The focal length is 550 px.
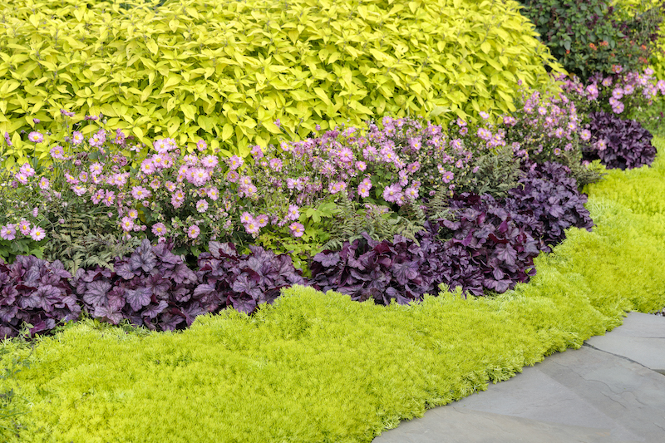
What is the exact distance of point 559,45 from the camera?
6.13 metres

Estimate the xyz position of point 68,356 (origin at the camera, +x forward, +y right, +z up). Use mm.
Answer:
(2564, -1225, -625)

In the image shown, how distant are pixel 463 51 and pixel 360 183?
2.00m

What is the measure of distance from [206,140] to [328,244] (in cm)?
134

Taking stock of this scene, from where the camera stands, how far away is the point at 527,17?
239 inches

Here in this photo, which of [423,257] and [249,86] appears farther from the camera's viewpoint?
[249,86]

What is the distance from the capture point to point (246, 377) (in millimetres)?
2504

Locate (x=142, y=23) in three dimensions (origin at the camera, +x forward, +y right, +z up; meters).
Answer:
(4.29, -1.47, 1.53)

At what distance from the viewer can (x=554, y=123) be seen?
492 centimetres

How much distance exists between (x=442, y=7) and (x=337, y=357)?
399 cm

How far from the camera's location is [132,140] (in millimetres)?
4020

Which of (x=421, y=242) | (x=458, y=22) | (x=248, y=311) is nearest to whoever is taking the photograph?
(x=248, y=311)

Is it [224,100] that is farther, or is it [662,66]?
[662,66]

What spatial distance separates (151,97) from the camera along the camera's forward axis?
4164 mm

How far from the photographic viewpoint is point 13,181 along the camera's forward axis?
330 centimetres

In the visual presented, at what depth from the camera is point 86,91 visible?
4.06 m

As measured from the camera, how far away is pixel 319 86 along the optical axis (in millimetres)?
4652

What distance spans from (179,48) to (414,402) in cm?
317

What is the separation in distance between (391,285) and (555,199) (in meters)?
1.68

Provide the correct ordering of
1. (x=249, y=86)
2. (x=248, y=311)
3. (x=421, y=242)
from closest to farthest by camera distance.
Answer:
(x=248, y=311) → (x=421, y=242) → (x=249, y=86)

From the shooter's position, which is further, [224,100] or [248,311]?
[224,100]

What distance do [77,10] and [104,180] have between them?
2179mm

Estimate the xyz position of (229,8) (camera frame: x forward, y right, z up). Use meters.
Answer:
(4.65, -0.86, 1.79)
